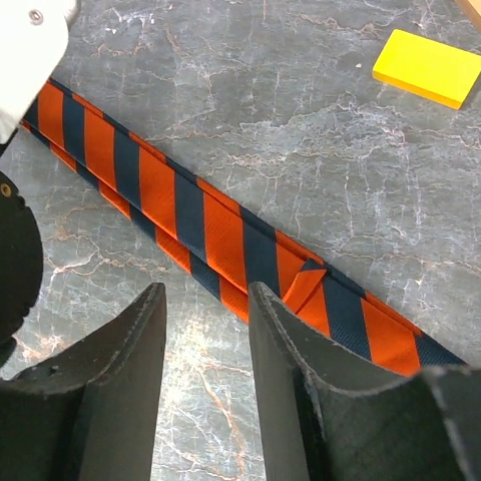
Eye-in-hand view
Going by the picture, should the yellow block at x=427, y=67 be shifted left or right to make it more off-centre? right
Would a person facing the camera need to reach to their left to get the yellow block at x=427, y=67? yes
